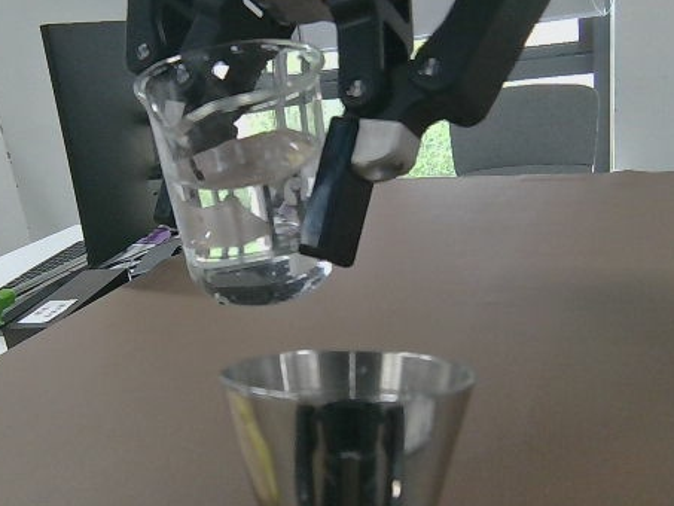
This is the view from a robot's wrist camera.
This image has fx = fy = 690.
From the lens, the point at (x=323, y=253) is about eighteen centimetres away.
The image puts the point at (x=225, y=192) at a depth of eighteen centimetres.
The point at (x=497, y=375) appears at a camera distance of fifty-nine centimetres.
